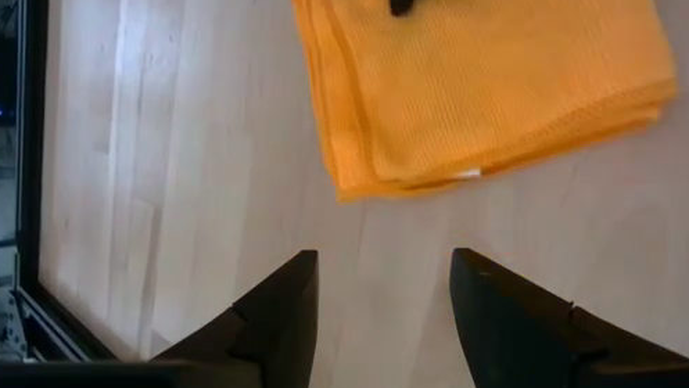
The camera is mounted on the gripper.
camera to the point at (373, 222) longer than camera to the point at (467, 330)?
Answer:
yes
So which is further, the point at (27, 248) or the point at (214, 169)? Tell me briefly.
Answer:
The point at (27, 248) is further.
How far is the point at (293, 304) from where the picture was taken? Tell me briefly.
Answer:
I'd say 0.075 metres.
